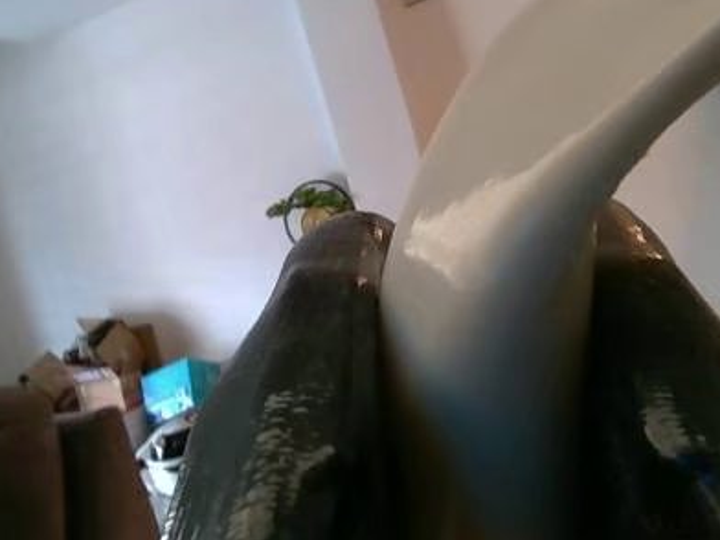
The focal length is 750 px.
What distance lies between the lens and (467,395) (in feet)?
0.206

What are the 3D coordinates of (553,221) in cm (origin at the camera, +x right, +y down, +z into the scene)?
(1.5, -0.4, 5.7)

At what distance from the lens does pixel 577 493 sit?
6.7 cm

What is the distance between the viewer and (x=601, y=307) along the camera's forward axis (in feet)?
0.213

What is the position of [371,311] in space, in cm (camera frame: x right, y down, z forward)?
(0.1, 0.4, 6.9)

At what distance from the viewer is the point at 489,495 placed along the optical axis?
6.7cm

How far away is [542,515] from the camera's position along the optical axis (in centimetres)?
6.7

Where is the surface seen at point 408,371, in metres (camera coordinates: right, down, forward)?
(0.004, 0.009, 0.066)

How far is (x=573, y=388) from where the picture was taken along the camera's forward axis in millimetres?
63

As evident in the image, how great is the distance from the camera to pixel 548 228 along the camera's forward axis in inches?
2.26

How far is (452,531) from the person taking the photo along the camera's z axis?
7.0 cm

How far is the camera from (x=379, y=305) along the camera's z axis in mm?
70
